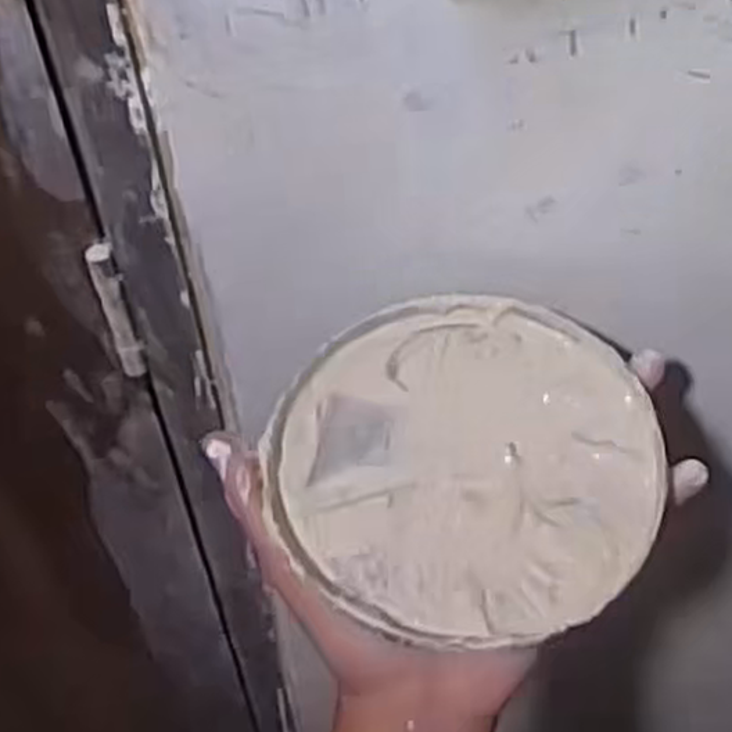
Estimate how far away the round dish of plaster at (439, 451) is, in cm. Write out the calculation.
Edge pixels: (261, 476), (671, 479)
Real size ≈ 16.0 cm
Size in pixels = √((671 - 261)² + (479 - 476)²) = 410 px
Focal length ≈ 1060 px
Depth = focal length · real size / size in pixels = 1060 · 16.0 / 410 = 41.4 cm
